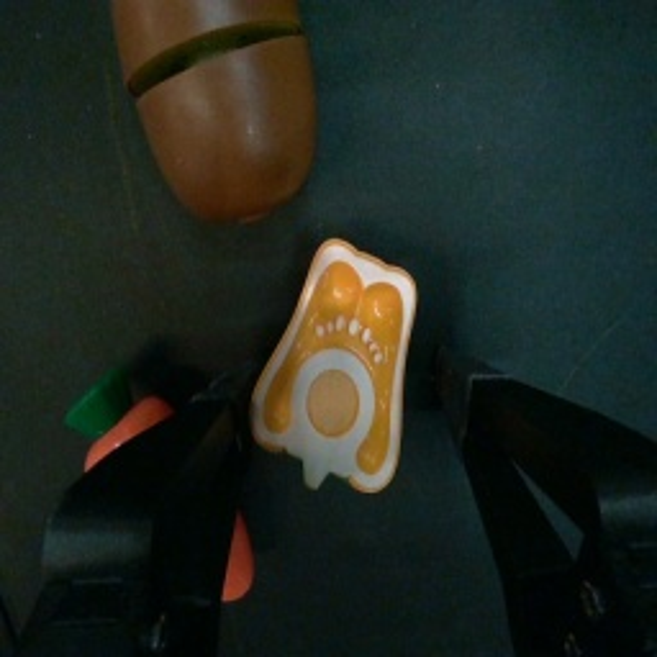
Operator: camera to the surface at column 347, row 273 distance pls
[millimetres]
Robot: 111 millimetres
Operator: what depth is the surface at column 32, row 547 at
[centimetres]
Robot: 15.2 centimetres
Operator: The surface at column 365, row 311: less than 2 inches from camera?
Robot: No
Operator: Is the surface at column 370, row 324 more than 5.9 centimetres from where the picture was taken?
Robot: Yes
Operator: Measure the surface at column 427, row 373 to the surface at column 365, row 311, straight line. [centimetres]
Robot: 3.6 centimetres
